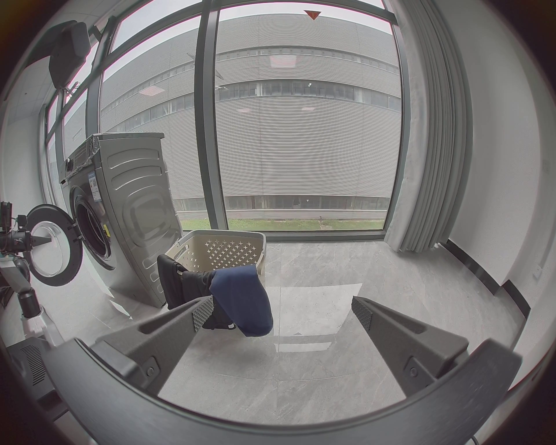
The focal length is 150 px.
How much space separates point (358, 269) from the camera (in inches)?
35.03

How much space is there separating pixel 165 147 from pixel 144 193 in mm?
693

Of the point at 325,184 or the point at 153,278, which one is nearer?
the point at 153,278

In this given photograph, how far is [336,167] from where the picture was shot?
41.28 inches

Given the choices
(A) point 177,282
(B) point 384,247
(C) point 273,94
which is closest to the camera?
(A) point 177,282

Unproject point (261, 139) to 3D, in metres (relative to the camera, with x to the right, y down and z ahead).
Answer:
(-0.117, -0.579, 0.973)

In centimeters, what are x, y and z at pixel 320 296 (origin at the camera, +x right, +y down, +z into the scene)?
(22.2, 39.4, 73.0)

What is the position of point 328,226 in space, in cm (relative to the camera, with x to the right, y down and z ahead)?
(43.4, 3.8, 127.0)

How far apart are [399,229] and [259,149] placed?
1.189 metres

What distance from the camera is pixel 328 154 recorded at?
3.310 feet

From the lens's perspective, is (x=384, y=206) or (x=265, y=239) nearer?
(x=265, y=239)

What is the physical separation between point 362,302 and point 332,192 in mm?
1146

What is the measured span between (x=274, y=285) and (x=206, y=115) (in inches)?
44.79

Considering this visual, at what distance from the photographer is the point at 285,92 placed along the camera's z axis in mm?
817

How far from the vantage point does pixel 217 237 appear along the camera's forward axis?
674 mm

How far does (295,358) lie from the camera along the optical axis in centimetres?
45.3

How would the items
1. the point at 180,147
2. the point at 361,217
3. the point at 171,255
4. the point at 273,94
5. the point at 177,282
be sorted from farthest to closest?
1. the point at 361,217
2. the point at 180,147
3. the point at 273,94
4. the point at 171,255
5. the point at 177,282

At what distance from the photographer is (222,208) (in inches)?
46.22

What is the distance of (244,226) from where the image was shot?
1272 mm

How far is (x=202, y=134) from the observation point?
2.665 feet

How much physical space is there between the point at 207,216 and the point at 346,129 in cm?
129.7

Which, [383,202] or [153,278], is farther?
[383,202]

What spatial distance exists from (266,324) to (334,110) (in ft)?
4.160
